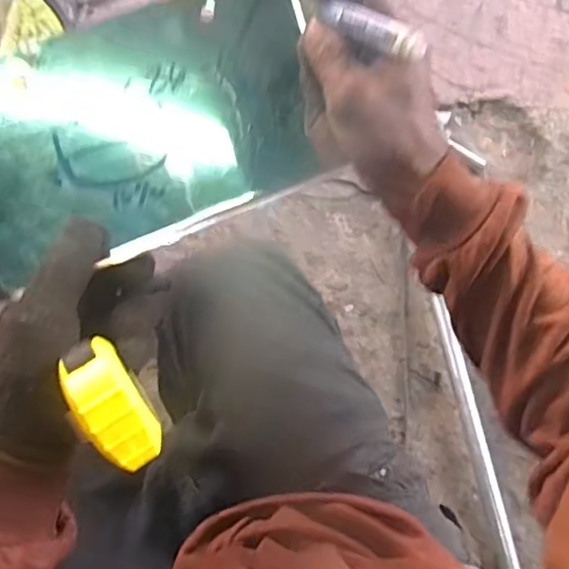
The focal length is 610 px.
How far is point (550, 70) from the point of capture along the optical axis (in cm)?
106.5

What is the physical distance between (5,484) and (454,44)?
1.01 metres

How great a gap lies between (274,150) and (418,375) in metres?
0.58

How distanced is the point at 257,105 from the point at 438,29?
82.7cm

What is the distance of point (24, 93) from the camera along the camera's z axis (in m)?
0.35

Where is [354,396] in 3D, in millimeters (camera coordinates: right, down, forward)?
(58, 90, 512)

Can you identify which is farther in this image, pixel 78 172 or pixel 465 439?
pixel 465 439

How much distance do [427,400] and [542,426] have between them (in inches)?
20.57

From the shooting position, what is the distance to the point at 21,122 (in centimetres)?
35.2

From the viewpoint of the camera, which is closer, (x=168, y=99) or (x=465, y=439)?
(x=168, y=99)

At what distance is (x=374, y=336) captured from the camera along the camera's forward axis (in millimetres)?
916

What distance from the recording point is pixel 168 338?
0.56 meters

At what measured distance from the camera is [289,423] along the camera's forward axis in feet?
1.69

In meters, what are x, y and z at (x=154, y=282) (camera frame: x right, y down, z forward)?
(-0.082, -0.004, 0.384)

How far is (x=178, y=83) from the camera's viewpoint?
36.3 centimetres

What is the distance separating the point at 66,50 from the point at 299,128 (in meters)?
0.15

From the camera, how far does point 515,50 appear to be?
107.5 cm

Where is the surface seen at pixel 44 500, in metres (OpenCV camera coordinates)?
(-0.138, 0.122, 0.360)

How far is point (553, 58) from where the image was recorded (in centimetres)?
107.5

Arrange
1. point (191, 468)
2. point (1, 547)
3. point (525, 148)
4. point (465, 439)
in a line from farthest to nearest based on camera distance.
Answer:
point (525, 148) → point (465, 439) → point (191, 468) → point (1, 547)

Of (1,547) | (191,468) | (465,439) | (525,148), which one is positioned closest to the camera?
(1,547)
